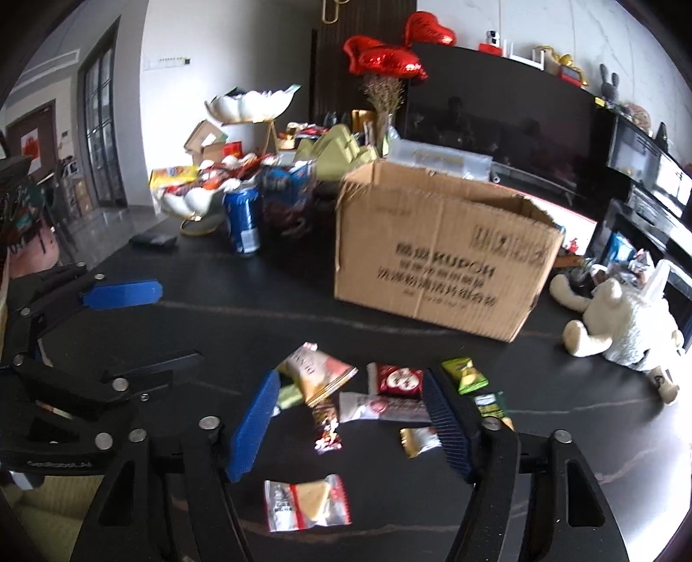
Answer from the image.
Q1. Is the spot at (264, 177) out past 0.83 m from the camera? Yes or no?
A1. no

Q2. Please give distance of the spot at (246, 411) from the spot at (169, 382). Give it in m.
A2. 0.043 m

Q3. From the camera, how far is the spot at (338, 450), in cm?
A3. 19.2 cm

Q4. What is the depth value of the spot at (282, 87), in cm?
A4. 241.1 cm

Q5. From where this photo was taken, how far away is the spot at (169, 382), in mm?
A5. 92 mm

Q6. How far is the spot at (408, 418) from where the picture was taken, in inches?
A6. 8.0 in

